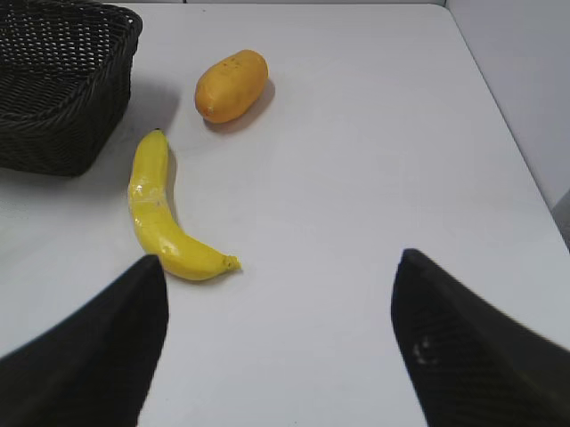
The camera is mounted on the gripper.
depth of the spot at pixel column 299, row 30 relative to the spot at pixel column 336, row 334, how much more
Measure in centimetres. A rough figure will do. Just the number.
30
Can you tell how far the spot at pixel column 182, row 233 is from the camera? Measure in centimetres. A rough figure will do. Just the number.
38
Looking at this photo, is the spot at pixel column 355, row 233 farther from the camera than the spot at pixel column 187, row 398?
yes
